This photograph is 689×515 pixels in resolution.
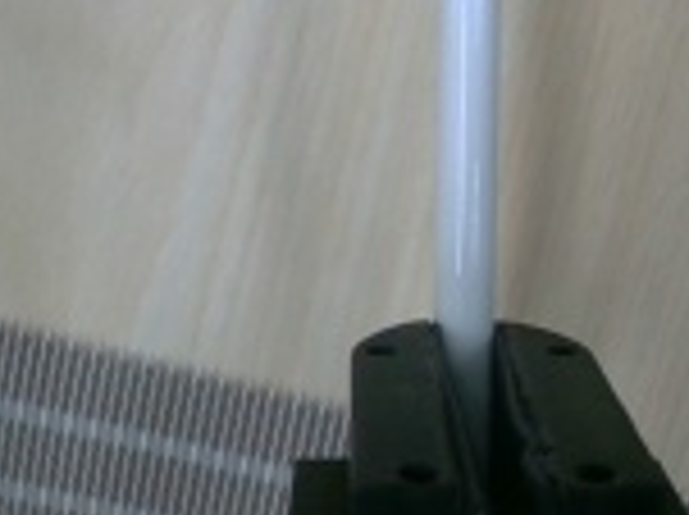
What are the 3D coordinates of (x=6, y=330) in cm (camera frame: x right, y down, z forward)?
(-5.2, 1.2, 15.6)

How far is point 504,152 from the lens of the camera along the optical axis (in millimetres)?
141

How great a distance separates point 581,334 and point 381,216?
3.4 cm

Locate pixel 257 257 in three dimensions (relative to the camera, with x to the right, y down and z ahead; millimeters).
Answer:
(-13, 0, 148)

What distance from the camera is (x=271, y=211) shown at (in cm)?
14.7

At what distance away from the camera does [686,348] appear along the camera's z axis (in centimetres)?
14.1

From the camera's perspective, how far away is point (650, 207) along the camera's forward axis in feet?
0.46

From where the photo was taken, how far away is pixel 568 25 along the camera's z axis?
137mm

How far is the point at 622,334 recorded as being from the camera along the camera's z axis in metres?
0.14

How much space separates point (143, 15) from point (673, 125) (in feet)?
0.25

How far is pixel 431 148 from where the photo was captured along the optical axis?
142mm

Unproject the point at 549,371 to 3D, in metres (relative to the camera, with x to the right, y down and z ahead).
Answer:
(0.019, 0.011, 0.092)

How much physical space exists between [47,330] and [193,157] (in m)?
0.04

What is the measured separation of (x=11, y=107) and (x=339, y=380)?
0.208ft

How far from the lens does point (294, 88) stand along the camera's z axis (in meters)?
0.14

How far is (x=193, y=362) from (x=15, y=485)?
3.7cm

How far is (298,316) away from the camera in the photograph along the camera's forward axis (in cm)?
14.9

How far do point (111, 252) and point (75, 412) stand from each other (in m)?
0.03
